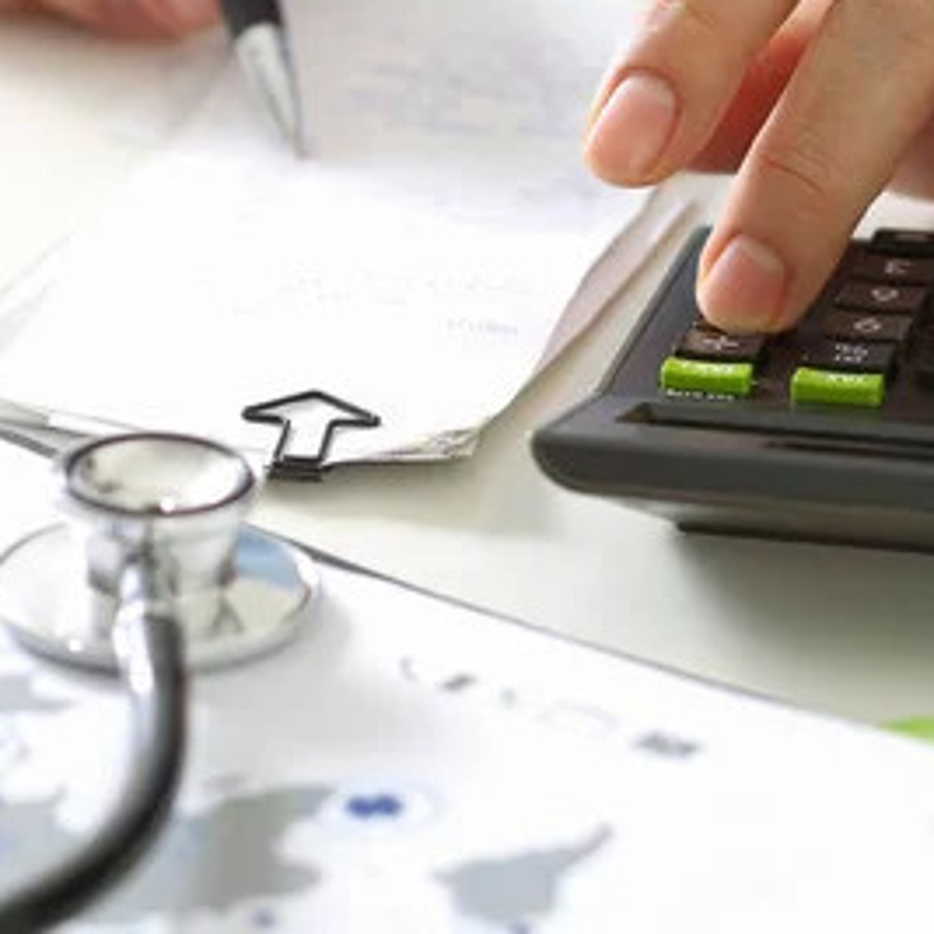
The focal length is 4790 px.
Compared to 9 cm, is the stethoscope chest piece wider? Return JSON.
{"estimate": false}
